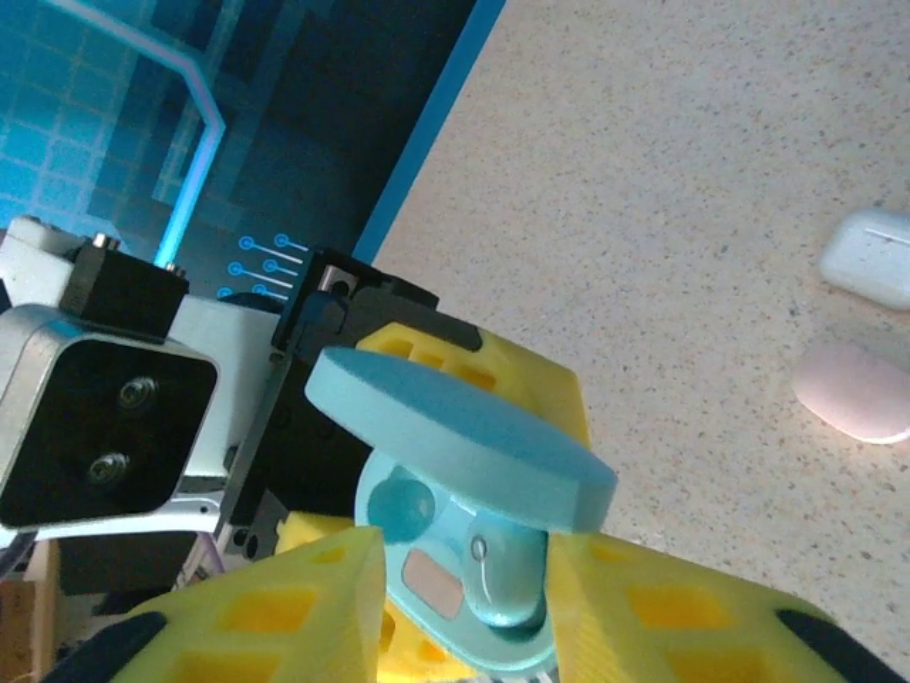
- How much should the hand move in the plane normal to the approach direction to point right at the lid at [455, 434], in cm? A rough figure will do.
- Slide 0 cm to the left and 3 cm up.
- Estimate the camera's range to the white case at [870, 256]. In cm, please. A rough figure will do.
- Around 29 cm.
- I want to know the distance between the gripper fingertips and the pink case at [853, 392]. In cm, please. A rough figure will do.
- About 27 cm from the pink case at [853, 392].
- Is the white case at [870, 256] found on the right side of the jaws from the camera's view? (yes/no)
- yes
